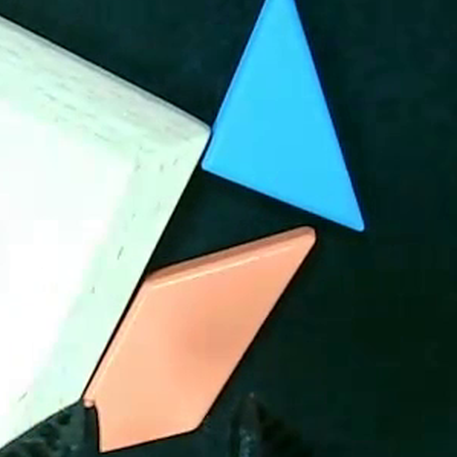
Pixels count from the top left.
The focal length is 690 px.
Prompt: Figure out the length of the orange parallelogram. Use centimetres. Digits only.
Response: 5.5

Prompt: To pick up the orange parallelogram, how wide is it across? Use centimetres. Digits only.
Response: 2.6

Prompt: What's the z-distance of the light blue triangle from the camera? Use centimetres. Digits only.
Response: 12.6

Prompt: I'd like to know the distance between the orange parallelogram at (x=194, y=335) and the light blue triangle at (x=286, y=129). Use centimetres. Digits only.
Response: 4.5

